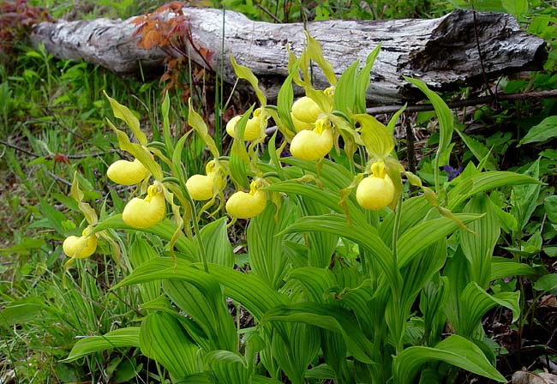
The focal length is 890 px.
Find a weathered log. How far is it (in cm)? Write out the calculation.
Position in the image: (336, 38)
Opposite edges: (32, 38), (546, 55)
Apparent span = √((546 − 32)² + (55 − 38)²) = 514 px
Actual span ≈ 74.3 cm
Distance = focal length × actual span / apparent span = 890 × 74.3 / 514 = 128.7 cm
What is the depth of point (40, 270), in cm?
144.9
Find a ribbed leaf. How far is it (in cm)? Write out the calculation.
Position in the image: (223, 274)
Opposite edges: (135, 269), (286, 298)
Apparent span = √((286 − 135)² + (298 − 269)²) = 154 px
Actual span ≈ 15.3 cm
Distance = focal length × actual span / apparent span = 890 × 15.3 / 154 = 88.4 cm
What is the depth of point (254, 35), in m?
1.536
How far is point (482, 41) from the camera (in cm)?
113.0
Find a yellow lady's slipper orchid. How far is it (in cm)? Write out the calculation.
Position in the image: (375, 189)
Opposite edges: (369, 209), (382, 161)
Apparent span = √((382 − 369)² + (209 − 161)²) = 50 px
Actual span ≈ 4.3 cm
Distance = focal length × actual span / apparent span = 890 × 4.3 / 50 = 76.5 cm
